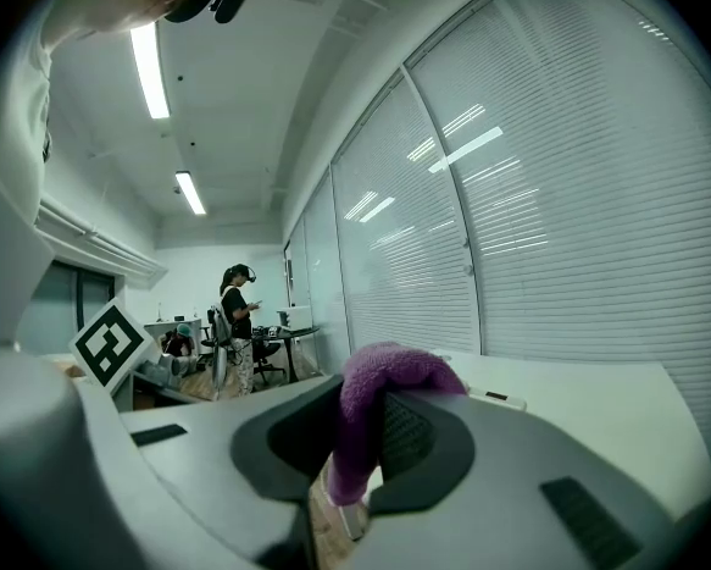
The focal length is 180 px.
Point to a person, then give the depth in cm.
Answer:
x=237, y=322, 158 cm
